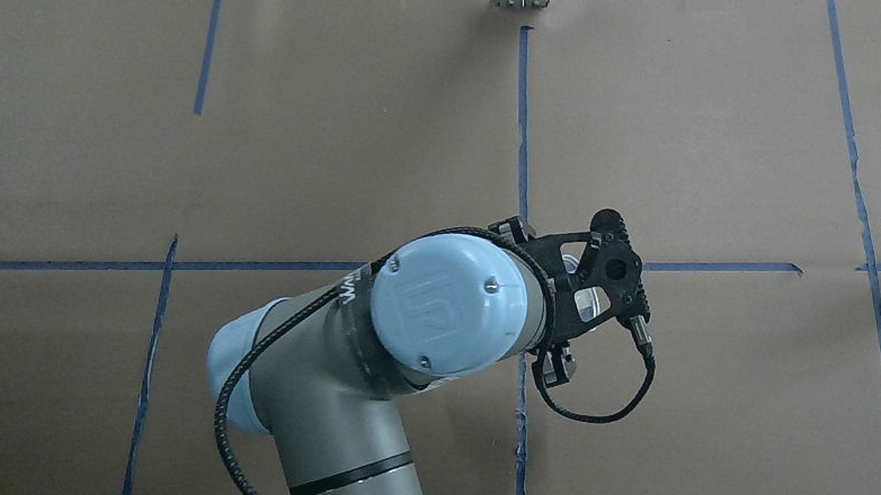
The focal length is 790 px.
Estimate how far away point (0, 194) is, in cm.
92.8
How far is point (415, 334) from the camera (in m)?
0.418
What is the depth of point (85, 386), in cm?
84.1
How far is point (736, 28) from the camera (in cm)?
102.3
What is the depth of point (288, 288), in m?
0.887
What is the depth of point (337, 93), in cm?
97.9
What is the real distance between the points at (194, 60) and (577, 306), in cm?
72.3
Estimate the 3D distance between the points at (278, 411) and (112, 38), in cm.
81.3
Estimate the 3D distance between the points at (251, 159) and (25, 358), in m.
0.331
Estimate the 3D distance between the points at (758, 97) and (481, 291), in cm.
71.1
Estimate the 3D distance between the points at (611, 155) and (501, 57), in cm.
19.7
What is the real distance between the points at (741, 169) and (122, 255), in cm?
72.7
